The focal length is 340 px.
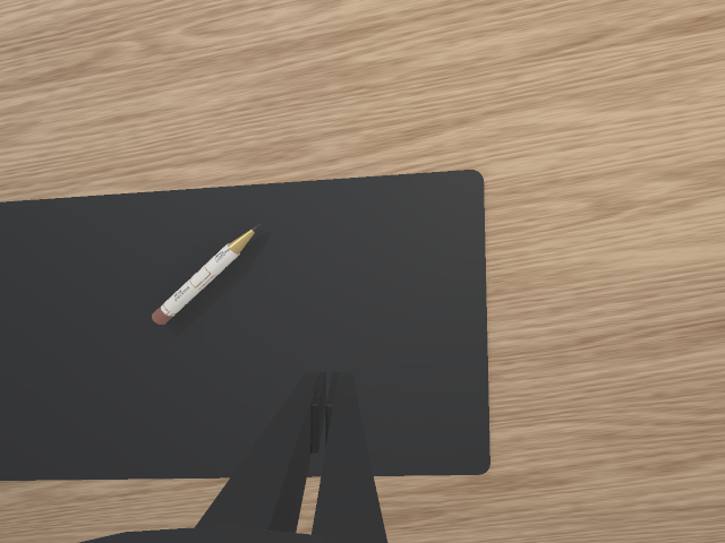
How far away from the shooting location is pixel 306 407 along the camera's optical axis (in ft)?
0.32

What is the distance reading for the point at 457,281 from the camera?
303mm

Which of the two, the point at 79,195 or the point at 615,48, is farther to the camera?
the point at 79,195

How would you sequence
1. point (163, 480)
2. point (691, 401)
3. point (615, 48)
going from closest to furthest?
point (615, 48) < point (691, 401) < point (163, 480)

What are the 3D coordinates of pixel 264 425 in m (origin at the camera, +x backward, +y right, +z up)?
(-0.328, -0.095, -0.149)

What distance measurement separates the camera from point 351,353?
0.32 meters

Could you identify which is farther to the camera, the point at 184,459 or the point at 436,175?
the point at 184,459

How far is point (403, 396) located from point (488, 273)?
0.453 feet

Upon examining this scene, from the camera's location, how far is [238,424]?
1.080 ft

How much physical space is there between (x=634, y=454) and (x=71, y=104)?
1.998 ft

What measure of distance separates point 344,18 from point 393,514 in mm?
458

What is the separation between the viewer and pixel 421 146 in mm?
296

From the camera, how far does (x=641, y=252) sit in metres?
0.29

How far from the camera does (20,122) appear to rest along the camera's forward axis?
0.32 m

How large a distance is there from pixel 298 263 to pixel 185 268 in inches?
4.23

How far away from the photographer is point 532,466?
1.046 feet

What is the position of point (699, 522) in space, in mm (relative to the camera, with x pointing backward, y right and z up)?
(-315, 313, -233)

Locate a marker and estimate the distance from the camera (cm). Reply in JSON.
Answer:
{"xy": [202, 278], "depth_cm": 30.2}
